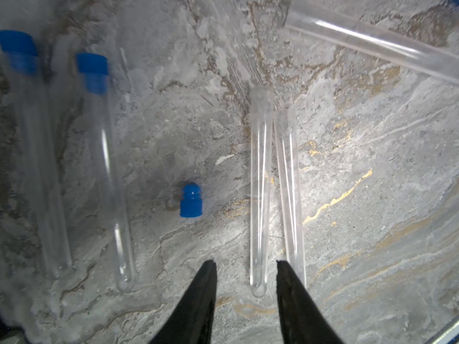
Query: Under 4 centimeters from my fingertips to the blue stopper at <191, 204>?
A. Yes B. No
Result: B.
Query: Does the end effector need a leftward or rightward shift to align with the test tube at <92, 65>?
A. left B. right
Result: A.
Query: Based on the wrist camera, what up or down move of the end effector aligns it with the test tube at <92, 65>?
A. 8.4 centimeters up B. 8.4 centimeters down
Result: A.
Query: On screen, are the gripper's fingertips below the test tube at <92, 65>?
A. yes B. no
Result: A.
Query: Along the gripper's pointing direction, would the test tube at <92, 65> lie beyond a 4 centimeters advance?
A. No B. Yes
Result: B.
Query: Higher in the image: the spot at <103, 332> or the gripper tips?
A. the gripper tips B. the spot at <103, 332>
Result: A.
